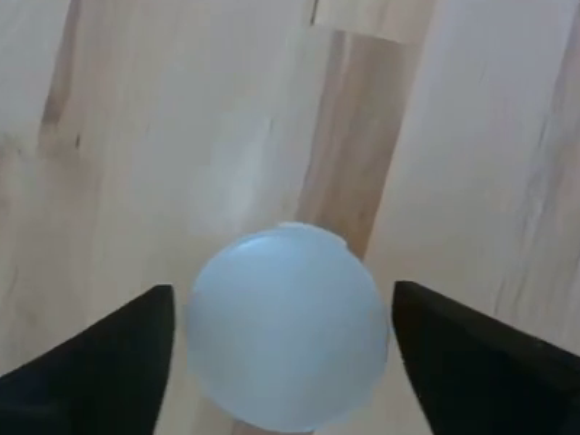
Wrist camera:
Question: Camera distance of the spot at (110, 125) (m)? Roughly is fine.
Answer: approx. 0.17 m

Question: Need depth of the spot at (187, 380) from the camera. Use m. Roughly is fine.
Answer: approx. 0.17 m

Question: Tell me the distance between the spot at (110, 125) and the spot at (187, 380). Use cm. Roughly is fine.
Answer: approx. 10 cm

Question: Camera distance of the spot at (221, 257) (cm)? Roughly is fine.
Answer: approx. 10 cm

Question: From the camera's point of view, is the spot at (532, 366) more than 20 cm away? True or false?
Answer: false

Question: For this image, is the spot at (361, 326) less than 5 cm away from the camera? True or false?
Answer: false

